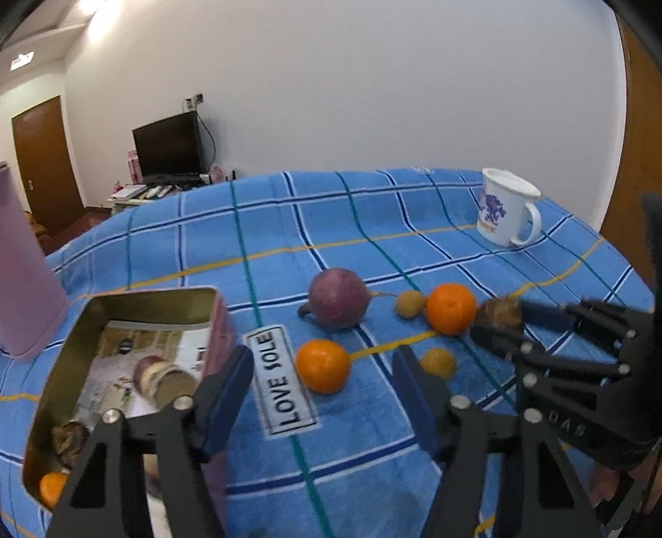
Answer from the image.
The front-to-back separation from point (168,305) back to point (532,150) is 702 mm.
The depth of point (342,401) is 164 mm.
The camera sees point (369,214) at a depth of 365 mm.
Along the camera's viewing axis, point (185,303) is 198 mm out.
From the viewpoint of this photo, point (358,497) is 109 mm away.
